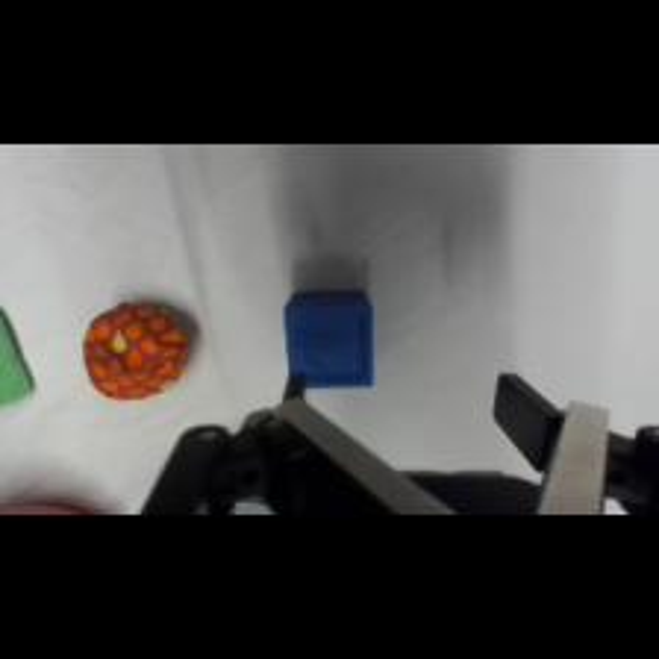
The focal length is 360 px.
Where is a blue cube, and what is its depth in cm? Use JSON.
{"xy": [328, 333], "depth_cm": 21.8}
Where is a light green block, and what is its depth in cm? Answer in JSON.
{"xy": [16, 375], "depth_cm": 27.4}
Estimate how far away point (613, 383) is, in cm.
27.6
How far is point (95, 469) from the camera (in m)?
0.307
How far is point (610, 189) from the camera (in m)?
0.241
